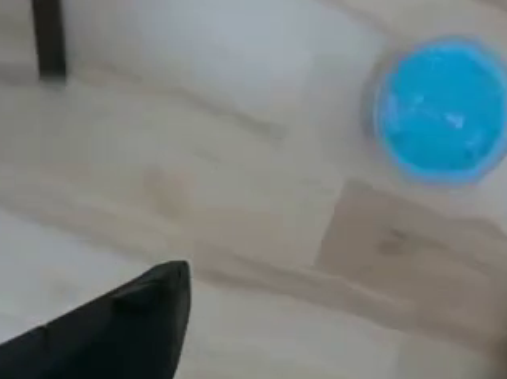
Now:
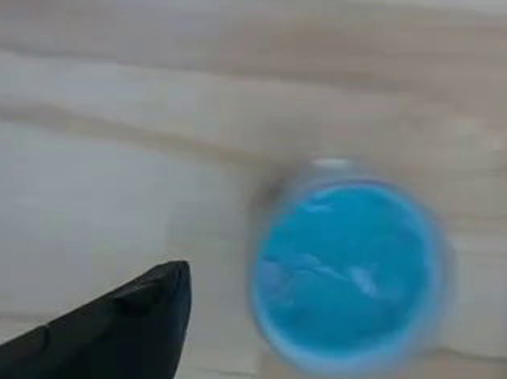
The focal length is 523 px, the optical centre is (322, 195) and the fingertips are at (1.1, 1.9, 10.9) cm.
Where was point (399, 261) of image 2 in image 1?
[484, 117]
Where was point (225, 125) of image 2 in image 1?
[382, 3]
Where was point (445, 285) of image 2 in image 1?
[506, 159]
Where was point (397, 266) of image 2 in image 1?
[482, 120]
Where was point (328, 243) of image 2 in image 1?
[437, 90]
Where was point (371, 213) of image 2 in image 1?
[473, 77]
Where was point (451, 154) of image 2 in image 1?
out of view
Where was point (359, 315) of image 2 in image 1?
[445, 151]
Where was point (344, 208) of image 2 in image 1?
[455, 68]
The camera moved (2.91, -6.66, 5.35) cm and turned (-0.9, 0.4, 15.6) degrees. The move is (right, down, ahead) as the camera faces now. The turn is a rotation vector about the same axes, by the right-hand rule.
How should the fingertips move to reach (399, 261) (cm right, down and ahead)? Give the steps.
Same point in image 1: (484, 117)
Lens distortion: small
With the camera's turn undone = (484, 117) rotated by (0.9, -0.4, -15.6) degrees = (452, 69)
Parallax in y = 69 - 261 = -192 px
Pixels from centre = 69 - 195 = -126 px
Depth = (focal length · move down - pixels from centre · move ahead) / parallax = (523 · (-6.66) - (-126) · 5.35) / (-192) = (-3483.18 - (-674.1)) / (-192) = -2809.08 / (-192) = 14.6 cm
Right of the camera = (x - centre x) · depth / focal length = (399 - 322) · 14.6 / 523 = 2.1 cm
Down from the camera = (y - centre y) · depth / focal length = (261 - 195) · 14.6 / 523 = 1.8 cm
Offset = (right, down, depth) - fingertips = (2.1, 1.8, 14.6) - (1.1, 1.9, 10.9) = (1.0, -0.1, 3.7) cm
Between the fingers? no
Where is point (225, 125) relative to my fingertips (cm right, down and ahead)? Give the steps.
Same point in image 1: (382, 3)
Lens distortion: small
With the camera's turn undone = (382, 3) rotated by (0.9, -0.4, -15.6) degrees = (323, -15)
Parallax in y = -15 - 125 = -140 px
Pixels from centre = -15 - 195 = -210 px
Depth = (focal length · move down - pixels from centre · move ahead) / parallax = (523 · (-6.66) - (-210) · 5.35) / (-140) = (-3483.18 - (-1123.5)) / (-140) = -2359.68 / (-140) = 16.9 cm
Right of the camera = (x - centre x) · depth / focal length = (225 - 322) · 16.9 / 523 = -3.1 cm
Down from the camera = (y - centre y) · depth / focal length = (125 - 195) · 16.9 / 523 = -2.3 cm
Offset = (right, down, depth) - fingertips = (-3.1, -2.3, 16.9) - (1.1, 1.9, 10.9) = (-4.2, -4.2, 6.0) cm
Between the fingers? no
